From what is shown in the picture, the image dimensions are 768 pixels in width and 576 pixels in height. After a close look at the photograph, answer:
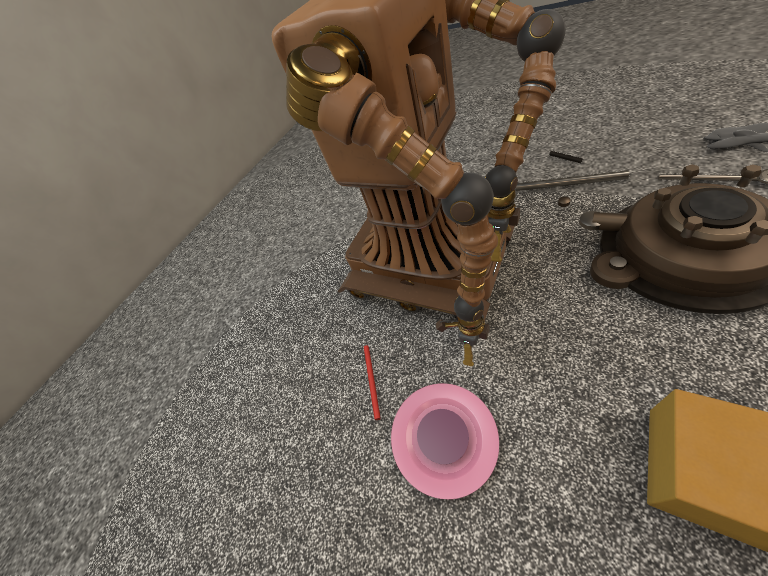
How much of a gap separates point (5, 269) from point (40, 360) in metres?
0.452

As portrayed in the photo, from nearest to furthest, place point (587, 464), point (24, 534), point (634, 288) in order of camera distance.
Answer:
point (587, 464) → point (634, 288) → point (24, 534)

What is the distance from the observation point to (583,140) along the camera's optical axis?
1495mm

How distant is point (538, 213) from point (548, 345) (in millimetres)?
594

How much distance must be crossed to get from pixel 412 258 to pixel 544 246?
548 millimetres

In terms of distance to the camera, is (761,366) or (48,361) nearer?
(761,366)

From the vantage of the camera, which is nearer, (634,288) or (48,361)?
(634,288)

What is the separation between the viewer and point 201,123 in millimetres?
1973

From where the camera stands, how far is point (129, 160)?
5.554 ft

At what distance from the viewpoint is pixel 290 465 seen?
989mm

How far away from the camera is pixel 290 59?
0.500 meters

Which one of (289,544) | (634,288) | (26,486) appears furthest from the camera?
(26,486)

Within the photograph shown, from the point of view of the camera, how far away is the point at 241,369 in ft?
4.153

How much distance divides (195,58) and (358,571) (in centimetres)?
253.7

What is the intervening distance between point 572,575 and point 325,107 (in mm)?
1044

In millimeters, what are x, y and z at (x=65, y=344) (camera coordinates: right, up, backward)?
(-1591, -282, -1602)

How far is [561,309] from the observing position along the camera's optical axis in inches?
40.94

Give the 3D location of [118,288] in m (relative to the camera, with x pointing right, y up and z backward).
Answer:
(-1.452, -0.003, -1.754)

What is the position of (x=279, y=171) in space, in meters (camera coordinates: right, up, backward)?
(-0.712, 0.794, -2.186)

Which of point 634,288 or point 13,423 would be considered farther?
point 13,423

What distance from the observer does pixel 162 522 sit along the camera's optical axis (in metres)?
0.997

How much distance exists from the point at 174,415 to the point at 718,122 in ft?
8.131

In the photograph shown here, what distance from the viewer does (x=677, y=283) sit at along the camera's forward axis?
91.6cm
